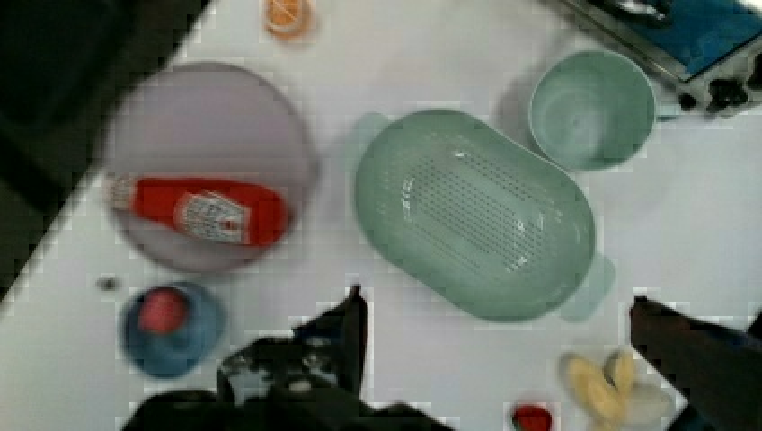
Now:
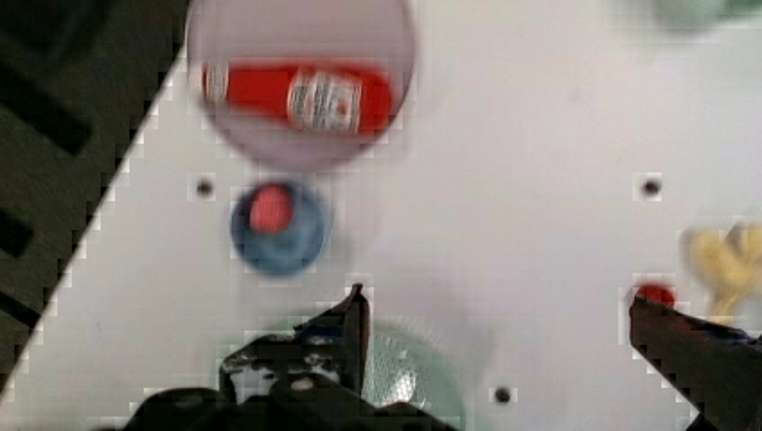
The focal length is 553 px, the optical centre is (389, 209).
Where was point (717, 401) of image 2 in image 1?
on the gripper
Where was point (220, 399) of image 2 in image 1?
on the gripper
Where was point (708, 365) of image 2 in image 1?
on the gripper
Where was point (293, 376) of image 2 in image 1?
on the gripper
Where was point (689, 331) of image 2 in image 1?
on the gripper
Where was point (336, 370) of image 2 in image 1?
on the gripper
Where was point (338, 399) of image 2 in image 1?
on the gripper
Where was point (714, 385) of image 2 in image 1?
on the gripper
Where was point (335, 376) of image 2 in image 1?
on the gripper
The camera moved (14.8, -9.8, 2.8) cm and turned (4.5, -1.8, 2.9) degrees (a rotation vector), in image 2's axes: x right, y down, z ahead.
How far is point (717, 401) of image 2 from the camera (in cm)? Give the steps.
In image 1: it moves with the camera, so can't triangulate
Depth by eye ≈ 12.8 cm
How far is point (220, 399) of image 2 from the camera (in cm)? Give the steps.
In image 1: it moves with the camera, so can't triangulate
Depth by eye ≈ 9.7 cm
